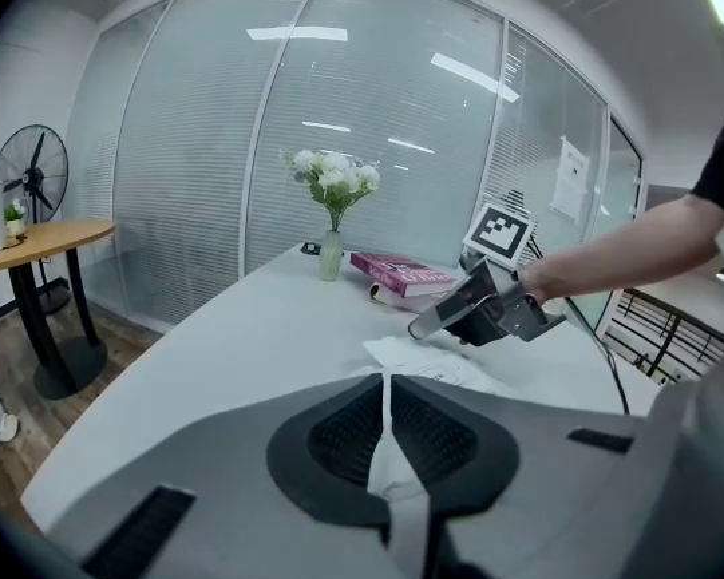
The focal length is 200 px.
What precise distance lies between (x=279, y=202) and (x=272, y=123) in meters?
0.371

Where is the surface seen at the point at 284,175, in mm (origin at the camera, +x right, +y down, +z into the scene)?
(-359, -504, 815)

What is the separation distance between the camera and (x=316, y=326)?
32.0 centimetres

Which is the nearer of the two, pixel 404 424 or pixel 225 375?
pixel 404 424

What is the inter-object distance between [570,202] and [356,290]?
1.513m

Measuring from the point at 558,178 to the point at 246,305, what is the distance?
5.303 feet

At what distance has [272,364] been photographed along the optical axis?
0.230 m

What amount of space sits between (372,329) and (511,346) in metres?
0.284

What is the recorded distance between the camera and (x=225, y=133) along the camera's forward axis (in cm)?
72.1

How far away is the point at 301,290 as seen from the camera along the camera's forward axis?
1.420ft

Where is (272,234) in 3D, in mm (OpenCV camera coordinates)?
(-429, -255, 914)

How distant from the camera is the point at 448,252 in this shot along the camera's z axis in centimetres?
95.3

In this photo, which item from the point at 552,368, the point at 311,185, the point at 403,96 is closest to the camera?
the point at 552,368

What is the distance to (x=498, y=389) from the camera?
0.556 ft

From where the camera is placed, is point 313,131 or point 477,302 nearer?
point 477,302

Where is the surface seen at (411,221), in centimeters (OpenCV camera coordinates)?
(22.9, -32.1, 89.6)

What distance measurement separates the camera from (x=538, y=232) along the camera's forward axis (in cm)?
91.6

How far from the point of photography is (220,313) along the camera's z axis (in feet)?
0.972

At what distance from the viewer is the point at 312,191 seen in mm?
445

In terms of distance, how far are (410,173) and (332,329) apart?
81.3 cm

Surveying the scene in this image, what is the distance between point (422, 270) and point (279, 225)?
28.88 inches

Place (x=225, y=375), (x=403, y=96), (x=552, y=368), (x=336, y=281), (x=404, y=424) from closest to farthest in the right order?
(x=404, y=424) < (x=225, y=375) < (x=552, y=368) < (x=336, y=281) < (x=403, y=96)

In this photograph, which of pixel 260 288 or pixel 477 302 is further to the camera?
pixel 260 288
